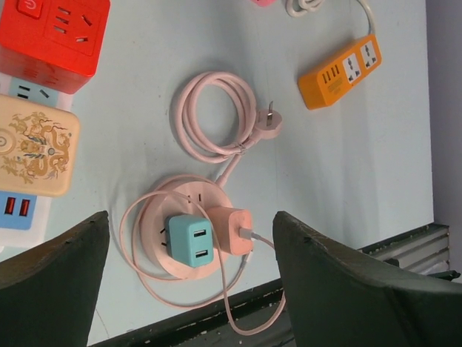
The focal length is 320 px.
From the camera's view, which of left or right makes the statement 'the orange power strip lies to the ___ of the teal adapter' untrue?
left
Suppose each object is pasted where the other one was. Is the orange power strip now to the right or left of the teal adapter?
left
Moving straight from the camera at a steady speed, which of the orange power strip or the teal adapter would be reached sooner?
the teal adapter
